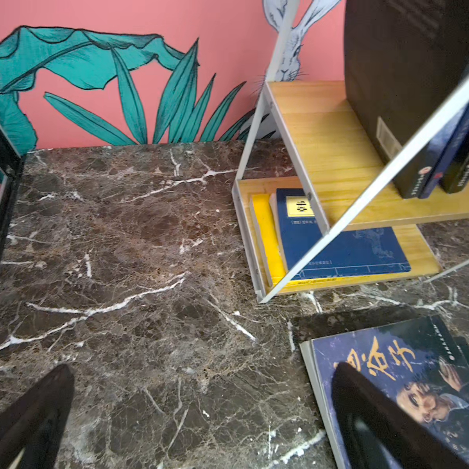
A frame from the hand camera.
What's the approach-axis offset to the black book at (409,41) from the fingertips in cm?
Answer: 15.1 cm in the pointing direction.
What's the approach-axis offset to the blue book at (365,251) from the fingertips in cm?
Answer: 26.9 cm in the pointing direction.
pointing at the black book at (409,41): required horizontal and vertical move
Report lengths in cm.
Answer: Move 14.3 cm right and 11.3 cm up.
If I wanted my jaws lined up with the blue book at (365,251), how far would I slide sideways in cm?
Answer: Just about 24.3 cm right.
